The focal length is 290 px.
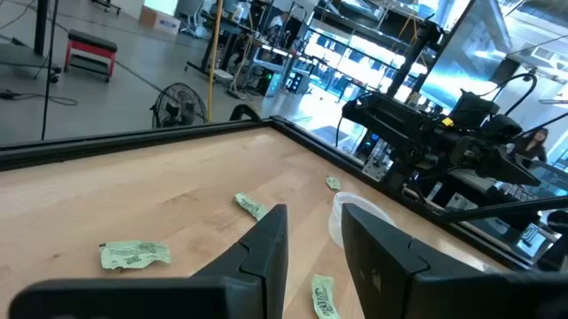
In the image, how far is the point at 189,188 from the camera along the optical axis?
15.48 inches

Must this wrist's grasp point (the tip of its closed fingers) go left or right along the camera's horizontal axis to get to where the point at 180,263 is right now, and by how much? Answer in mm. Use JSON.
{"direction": "left", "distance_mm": 112}

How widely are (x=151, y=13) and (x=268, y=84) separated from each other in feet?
8.300

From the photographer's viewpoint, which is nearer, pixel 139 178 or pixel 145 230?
pixel 145 230

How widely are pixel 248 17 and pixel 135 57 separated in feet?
5.390

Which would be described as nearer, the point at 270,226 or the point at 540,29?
the point at 270,226

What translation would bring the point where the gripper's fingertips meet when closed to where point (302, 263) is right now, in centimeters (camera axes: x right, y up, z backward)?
(0.9, -10.6, -24.5)

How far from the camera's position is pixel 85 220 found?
0.272 metres

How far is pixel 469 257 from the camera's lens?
59.8cm

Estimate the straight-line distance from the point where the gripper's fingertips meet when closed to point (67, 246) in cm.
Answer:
24.1

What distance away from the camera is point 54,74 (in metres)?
2.500

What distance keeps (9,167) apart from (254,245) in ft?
1.126

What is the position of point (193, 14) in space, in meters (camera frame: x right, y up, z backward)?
(-1.663, 2.661, -5.120)

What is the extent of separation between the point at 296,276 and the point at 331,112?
4.751 m

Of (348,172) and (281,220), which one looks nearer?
(281,220)

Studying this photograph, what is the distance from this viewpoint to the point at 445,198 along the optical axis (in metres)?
1.161

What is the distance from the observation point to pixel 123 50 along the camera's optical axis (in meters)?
3.883

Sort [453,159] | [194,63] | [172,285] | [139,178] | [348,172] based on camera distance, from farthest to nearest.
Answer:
[194,63], [348,172], [453,159], [139,178], [172,285]

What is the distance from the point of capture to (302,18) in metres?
4.264

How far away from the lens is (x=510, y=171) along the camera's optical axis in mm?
493

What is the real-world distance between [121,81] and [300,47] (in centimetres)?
256.4

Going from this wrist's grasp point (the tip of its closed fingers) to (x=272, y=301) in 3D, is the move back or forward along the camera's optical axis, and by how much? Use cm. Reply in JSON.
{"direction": "back", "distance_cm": 4.4}

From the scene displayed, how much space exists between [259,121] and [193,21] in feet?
17.484

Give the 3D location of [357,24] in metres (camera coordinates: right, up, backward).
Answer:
(1.041, 2.042, -4.214)

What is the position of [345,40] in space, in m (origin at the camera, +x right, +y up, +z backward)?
(0.887, 1.840, -4.299)

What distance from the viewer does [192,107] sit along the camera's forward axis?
178.7 cm

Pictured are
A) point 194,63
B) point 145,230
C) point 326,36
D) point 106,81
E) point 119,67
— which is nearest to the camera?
point 145,230
